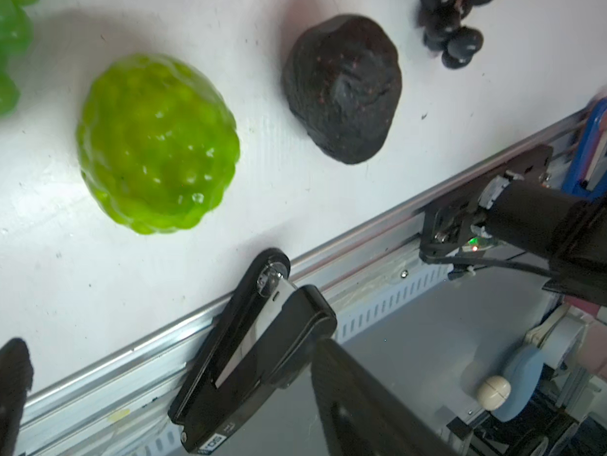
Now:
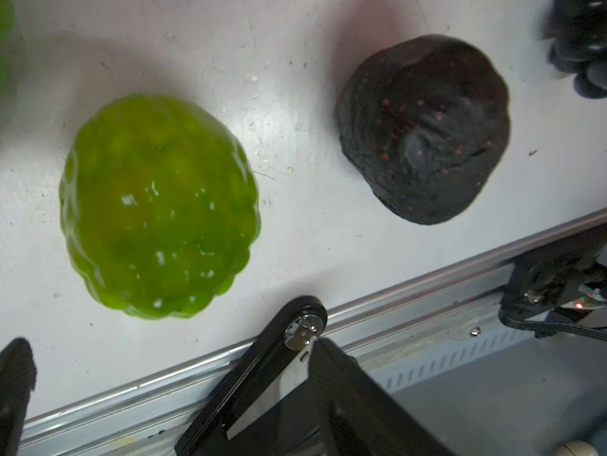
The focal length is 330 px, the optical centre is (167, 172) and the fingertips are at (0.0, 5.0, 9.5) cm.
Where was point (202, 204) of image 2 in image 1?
[200, 121]
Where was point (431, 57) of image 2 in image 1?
[345, 26]
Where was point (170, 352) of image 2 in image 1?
[160, 311]
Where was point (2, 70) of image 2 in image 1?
[28, 34]
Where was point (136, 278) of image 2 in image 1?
[155, 182]
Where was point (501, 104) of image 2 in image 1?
[393, 57]
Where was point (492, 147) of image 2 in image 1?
[391, 88]
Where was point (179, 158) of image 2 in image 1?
[181, 89]
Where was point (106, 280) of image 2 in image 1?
[130, 192]
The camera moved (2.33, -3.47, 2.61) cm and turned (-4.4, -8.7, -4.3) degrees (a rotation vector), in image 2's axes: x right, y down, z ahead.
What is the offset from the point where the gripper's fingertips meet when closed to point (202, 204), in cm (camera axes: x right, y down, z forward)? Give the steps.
Match in image 1: (200, 121)
Lens distortion: small
With the camera's turn undone = (200, 121) rotated by (4.4, 8.7, 4.3) degrees = (258, 98)
Shift in y = 98 - 204 = -106 px
Pixels from centre = 98 - 172 = -74 px
Depth = (focal length · move down - pixels from centre · move ahead) / shift = (330 · (-3.47) - (-74) · 2.61) / (-106) = (-1145.1 - (-193.14)) / (-106) = -951.96 / (-106) = 9.0 cm
Right of the camera = (x - centre x) · depth / focal length = (202 - 167) · 9.0 / 330 = 1.0 cm
Down from the camera = (y - centre y) · depth / focal length = (204 - 172) · 9.0 / 330 = 0.9 cm
Offset = (right, down, depth) - fingertips = (1.0, 0.9, 9.0) - (0.0, 5.0, 9.5) = (1.0, -4.1, -0.5) cm
If I closed now, would that point be between the fingertips? no
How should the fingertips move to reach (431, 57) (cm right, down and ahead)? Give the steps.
Match in image 1: (345, 26)
Lens distortion: small, but non-square pixels can throw off triangulation
Depth by eye ≈ 12.1 cm
Right of the camera ≈ 9.7 cm
Down from the camera ≈ -4.0 cm
Offset = (right, down, depth) - fingertips = (9.7, -4.0, 12.1) - (0.0, 5.0, 9.5) = (9.7, -9.0, 2.6) cm
If I closed now, would that point be between the fingertips? no
